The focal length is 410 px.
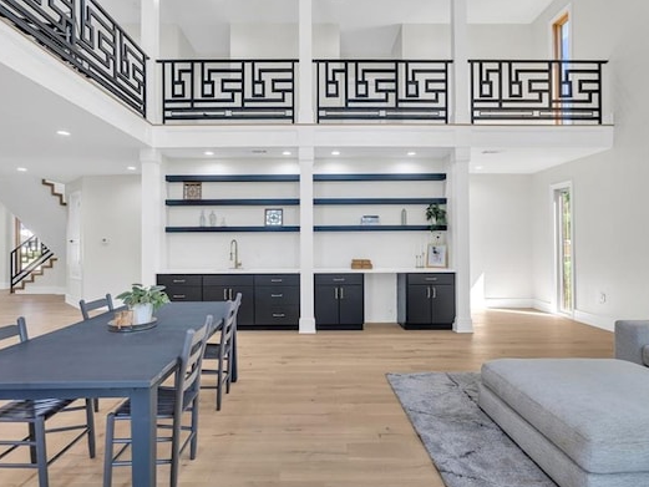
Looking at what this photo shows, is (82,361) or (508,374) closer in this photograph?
(82,361)

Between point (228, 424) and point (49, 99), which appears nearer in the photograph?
point (228, 424)

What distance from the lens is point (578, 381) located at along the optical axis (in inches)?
95.0

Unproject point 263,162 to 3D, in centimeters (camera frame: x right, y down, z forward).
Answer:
(-97, -128, 640)

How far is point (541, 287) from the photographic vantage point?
739 cm

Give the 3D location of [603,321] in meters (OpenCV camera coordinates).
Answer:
(3.94, 1.11, 5.78)

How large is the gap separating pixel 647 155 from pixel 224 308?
17.2 feet

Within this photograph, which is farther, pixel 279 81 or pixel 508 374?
pixel 279 81

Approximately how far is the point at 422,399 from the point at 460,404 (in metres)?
0.28

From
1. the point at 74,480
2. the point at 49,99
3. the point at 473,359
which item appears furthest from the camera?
the point at 473,359

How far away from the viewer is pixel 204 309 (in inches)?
129

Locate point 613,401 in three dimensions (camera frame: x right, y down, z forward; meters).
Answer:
(1.48, 0.81, 2.10)

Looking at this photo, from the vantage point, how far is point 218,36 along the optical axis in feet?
25.7

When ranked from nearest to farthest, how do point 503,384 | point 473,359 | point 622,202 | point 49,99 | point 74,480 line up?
point 74,480
point 503,384
point 49,99
point 473,359
point 622,202

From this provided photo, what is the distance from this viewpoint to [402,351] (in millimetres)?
4736

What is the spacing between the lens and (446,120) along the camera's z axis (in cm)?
590

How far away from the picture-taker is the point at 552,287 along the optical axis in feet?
23.0

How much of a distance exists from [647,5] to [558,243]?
3498 millimetres

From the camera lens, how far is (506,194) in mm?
7709

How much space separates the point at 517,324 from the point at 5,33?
671 centimetres

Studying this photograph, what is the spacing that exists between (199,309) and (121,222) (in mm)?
5630

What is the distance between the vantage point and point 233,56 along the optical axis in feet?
24.5

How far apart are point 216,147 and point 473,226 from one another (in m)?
4.89
